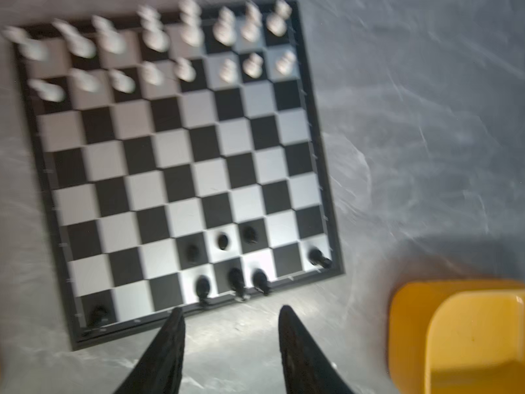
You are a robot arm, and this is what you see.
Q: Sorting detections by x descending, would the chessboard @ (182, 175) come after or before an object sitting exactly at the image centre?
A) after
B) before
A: A
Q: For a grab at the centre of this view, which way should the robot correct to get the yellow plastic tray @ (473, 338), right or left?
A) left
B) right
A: B
